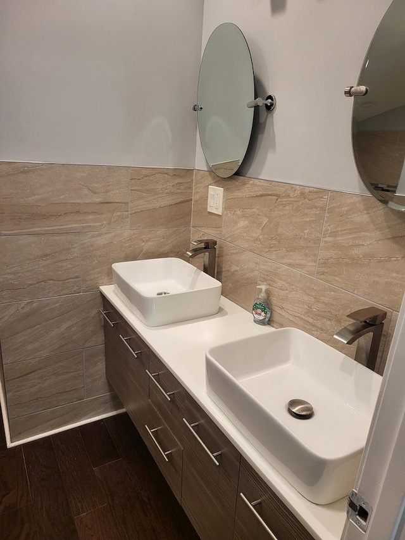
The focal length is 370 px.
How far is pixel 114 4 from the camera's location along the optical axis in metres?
1.57

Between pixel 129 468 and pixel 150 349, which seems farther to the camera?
pixel 129 468

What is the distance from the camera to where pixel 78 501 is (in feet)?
5.32

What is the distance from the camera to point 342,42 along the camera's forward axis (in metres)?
1.13

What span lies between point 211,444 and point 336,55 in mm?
1253

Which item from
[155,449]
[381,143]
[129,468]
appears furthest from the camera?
[129,468]

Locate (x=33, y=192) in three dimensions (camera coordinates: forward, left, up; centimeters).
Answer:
(160, 74, 34)

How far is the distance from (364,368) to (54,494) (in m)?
1.46

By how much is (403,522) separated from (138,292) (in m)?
1.14

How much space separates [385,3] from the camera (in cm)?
100

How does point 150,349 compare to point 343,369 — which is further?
point 150,349

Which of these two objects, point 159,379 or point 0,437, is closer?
point 159,379

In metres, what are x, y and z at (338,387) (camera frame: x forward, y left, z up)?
(1.15, -0.43, -0.37)

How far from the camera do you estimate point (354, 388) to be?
1.10 meters

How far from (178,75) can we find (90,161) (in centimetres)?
61

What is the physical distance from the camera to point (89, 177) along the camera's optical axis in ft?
5.59

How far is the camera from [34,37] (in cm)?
146

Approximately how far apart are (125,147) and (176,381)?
3.70 ft

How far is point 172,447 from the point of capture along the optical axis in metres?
1.34

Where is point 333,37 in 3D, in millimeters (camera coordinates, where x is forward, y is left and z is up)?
(1158, -412, 733)

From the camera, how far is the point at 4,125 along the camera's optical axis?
58.5 inches

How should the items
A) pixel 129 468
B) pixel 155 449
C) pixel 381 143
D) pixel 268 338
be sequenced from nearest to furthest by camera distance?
pixel 381 143 < pixel 268 338 < pixel 155 449 < pixel 129 468

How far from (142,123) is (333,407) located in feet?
4.80
